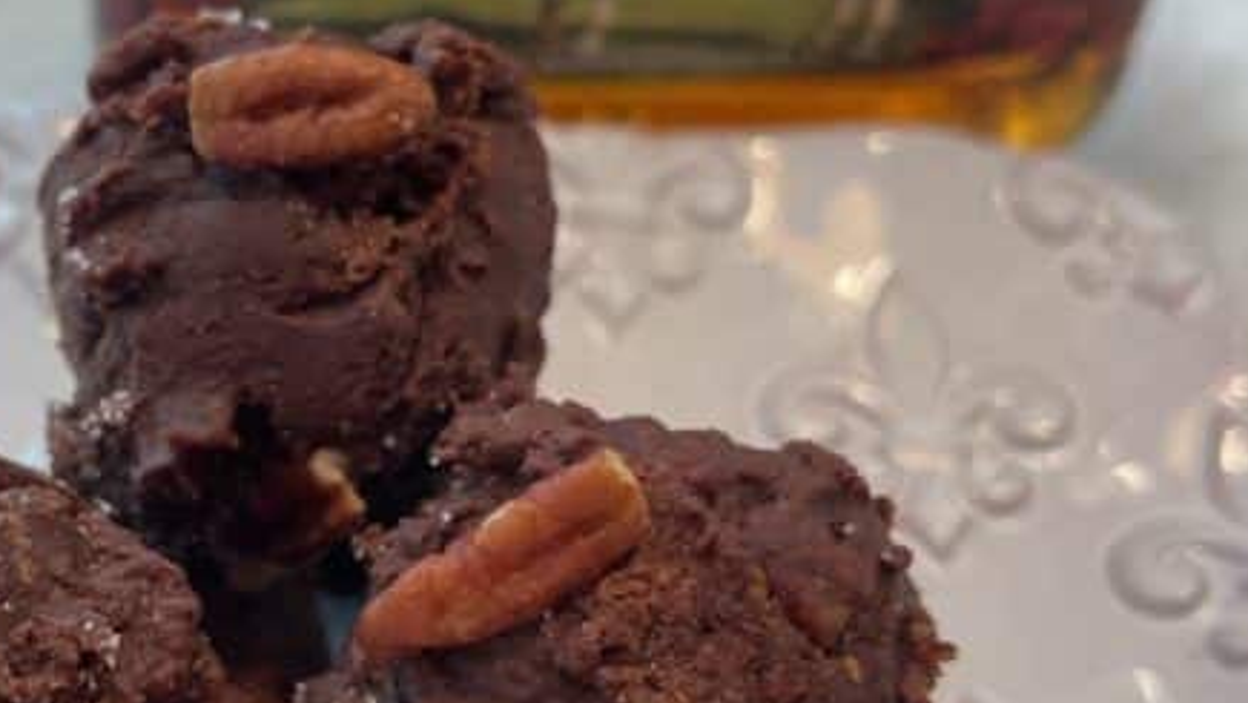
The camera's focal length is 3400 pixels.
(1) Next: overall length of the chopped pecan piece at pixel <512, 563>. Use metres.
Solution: About 0.020 metres.
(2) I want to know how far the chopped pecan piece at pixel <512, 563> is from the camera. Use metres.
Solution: Roughly 0.203 metres.
